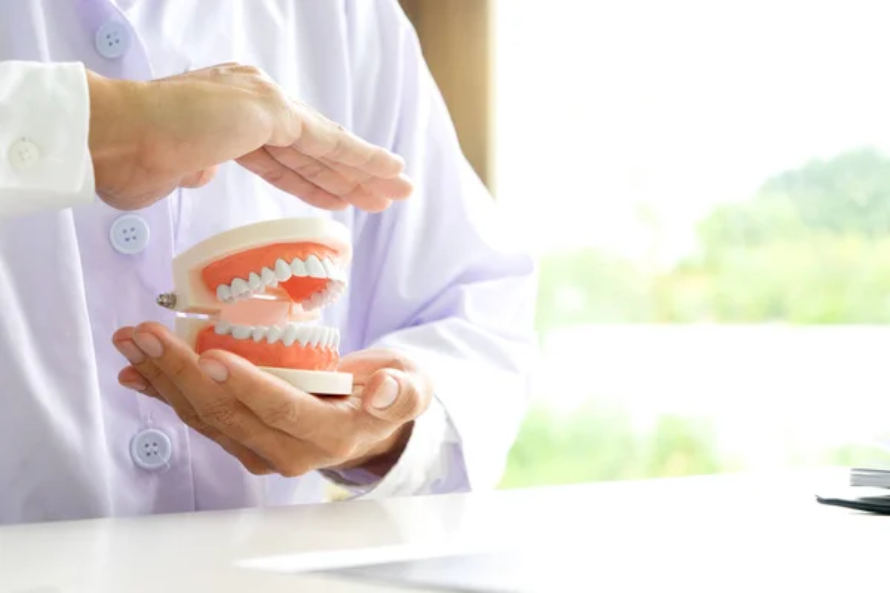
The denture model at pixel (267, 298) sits 82 centimeters from the camera.
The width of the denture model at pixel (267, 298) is 7 centimeters.
